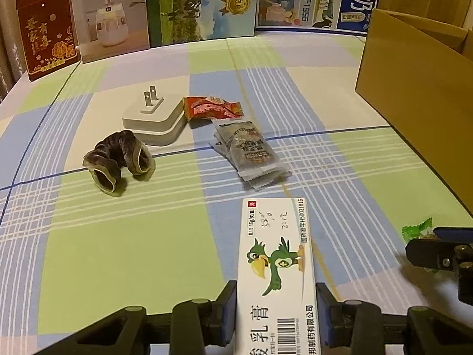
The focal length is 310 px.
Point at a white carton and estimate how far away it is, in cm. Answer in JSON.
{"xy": [278, 338], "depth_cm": 12.7}
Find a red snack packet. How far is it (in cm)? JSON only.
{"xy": [214, 108], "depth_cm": 30.9}
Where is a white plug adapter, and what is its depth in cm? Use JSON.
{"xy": [155, 117], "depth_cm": 27.7}
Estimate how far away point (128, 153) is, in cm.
24.4
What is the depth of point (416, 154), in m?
0.323
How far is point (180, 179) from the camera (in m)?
0.264
